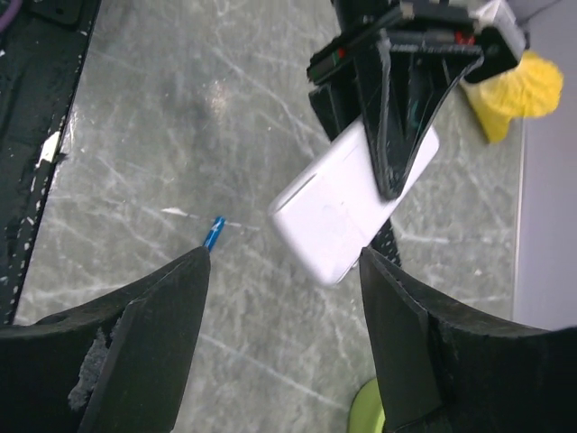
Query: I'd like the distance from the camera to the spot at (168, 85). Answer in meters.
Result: approximately 0.39 meters
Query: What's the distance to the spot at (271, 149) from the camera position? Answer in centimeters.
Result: approximately 44 centimeters
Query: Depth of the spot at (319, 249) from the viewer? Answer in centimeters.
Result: approximately 18 centimeters
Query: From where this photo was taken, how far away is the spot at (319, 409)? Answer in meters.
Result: approximately 0.44 meters
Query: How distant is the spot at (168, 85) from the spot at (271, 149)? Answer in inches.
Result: approximately 5 inches
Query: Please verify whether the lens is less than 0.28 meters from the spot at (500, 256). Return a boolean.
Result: false
